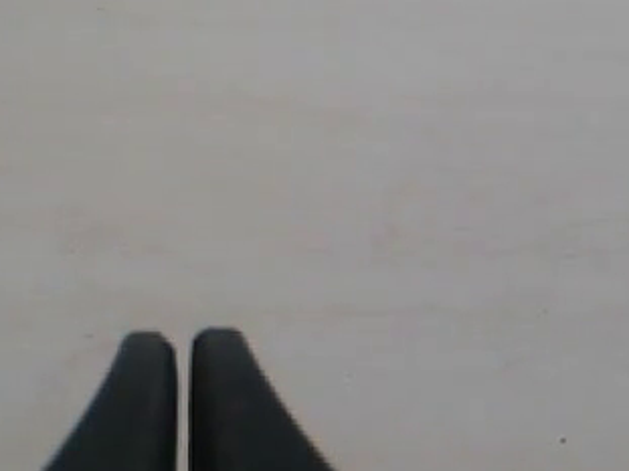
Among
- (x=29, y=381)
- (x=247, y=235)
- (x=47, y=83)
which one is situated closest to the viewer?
(x=29, y=381)

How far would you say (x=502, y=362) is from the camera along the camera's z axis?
0.359 m

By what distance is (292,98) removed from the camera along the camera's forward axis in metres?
0.470

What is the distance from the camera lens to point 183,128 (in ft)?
1.447

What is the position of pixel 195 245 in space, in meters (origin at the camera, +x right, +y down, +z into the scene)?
(-0.046, 0.004, 0.383)

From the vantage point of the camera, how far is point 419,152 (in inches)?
17.71

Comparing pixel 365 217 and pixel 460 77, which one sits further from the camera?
pixel 460 77

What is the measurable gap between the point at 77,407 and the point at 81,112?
16.8cm

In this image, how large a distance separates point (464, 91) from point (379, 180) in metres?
0.091

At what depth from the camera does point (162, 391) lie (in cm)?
10.1

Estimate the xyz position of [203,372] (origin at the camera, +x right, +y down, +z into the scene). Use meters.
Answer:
(-0.012, 0.014, 0.105)

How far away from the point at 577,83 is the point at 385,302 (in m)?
0.199

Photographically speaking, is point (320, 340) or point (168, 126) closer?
point (320, 340)

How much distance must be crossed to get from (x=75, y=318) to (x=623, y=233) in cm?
22.3

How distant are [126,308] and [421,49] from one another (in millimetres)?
240

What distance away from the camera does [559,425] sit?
0.342 m

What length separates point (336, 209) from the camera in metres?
0.411

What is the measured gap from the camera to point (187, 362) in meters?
0.106

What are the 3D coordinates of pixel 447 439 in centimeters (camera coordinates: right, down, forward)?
(4.1, 6.3, 33.1)

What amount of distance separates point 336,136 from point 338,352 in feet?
0.430

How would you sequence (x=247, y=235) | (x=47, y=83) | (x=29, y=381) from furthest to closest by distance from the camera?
(x=47, y=83) → (x=247, y=235) → (x=29, y=381)

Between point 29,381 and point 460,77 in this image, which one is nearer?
point 29,381

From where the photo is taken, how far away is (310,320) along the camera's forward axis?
0.361 m
